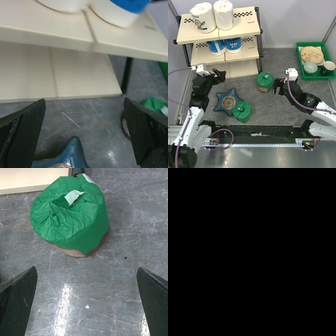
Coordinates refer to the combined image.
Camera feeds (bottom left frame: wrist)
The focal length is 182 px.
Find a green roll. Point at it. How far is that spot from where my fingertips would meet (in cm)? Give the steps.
Where the fingertips would meet: pixel (86, 272), depth: about 14.9 cm
Green roll: pixel (70, 221), depth: about 25.9 cm
Forward = object depth - fingertip depth = 25.9 - 14.9 = 11.0 cm
Right of the fingertips: about -2.5 cm
Down from the fingertips: about -5.7 cm
Straight-line distance = sqrt(forward^2 + right^2 + down^2) = sqrt(11.0^2 + (-2.5)^2 + (-5.7)^2) = 12.6 cm
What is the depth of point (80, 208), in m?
0.268
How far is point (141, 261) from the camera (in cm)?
35.0
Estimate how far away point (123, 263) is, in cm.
35.6
